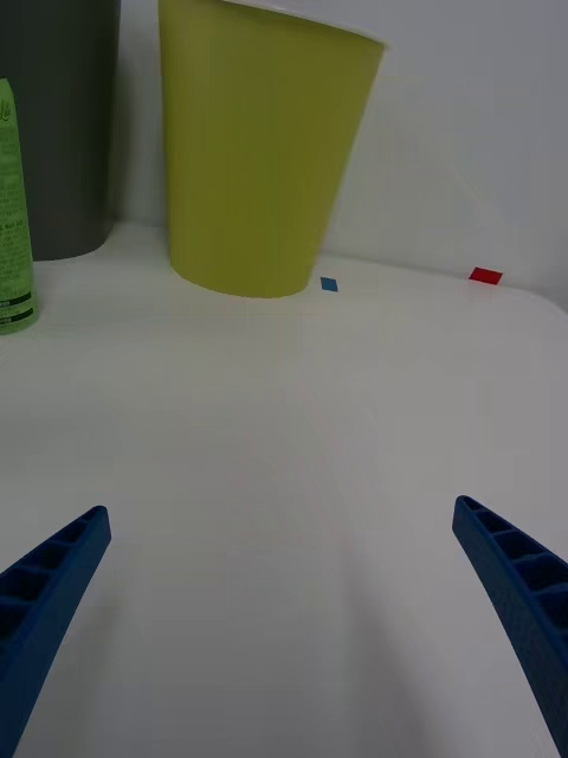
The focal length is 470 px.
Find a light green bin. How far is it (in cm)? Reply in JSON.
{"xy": [266, 143], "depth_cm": 37.8}
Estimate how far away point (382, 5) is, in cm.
46.6
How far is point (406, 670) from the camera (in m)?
0.192
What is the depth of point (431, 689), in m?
0.188
